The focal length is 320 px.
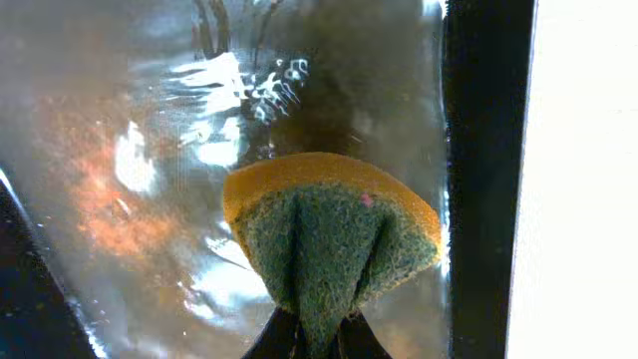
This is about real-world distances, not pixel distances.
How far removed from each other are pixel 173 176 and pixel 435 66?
0.11m

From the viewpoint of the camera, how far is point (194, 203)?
0.13 m

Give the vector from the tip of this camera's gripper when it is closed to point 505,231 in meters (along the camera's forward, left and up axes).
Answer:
(0.014, -0.065, 0.017)

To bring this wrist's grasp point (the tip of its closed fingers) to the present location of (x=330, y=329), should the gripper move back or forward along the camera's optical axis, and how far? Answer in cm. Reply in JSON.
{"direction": "back", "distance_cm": 3.0}

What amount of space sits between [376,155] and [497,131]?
0.04 meters

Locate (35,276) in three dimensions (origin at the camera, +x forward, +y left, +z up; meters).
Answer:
(0.131, 0.115, -0.040)

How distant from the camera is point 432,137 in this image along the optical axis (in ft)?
0.42

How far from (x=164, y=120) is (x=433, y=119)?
4.01 inches

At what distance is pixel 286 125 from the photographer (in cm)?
12.4

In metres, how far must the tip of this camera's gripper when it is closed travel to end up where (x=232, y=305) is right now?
0.08

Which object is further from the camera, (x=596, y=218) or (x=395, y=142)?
(x=596, y=218)

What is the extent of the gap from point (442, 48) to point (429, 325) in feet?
0.44

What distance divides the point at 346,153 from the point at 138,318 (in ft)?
0.41

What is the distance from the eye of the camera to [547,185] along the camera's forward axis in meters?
0.15

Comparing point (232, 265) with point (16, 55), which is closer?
point (16, 55)

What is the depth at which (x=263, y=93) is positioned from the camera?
4.68 inches

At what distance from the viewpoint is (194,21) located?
10.8 cm

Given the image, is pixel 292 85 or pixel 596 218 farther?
pixel 596 218

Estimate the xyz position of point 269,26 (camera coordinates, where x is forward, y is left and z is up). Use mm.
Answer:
(111, 16, 52)

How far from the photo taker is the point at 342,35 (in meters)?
0.11

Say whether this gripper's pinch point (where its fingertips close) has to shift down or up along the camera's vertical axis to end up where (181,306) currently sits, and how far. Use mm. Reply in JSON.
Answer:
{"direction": "down", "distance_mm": 26}

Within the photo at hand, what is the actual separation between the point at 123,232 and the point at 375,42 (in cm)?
12.7

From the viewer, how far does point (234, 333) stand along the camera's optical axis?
16.1 cm

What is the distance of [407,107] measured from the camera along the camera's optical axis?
124 mm

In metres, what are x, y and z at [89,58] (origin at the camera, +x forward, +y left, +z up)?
(0.110, 0.078, 0.041)
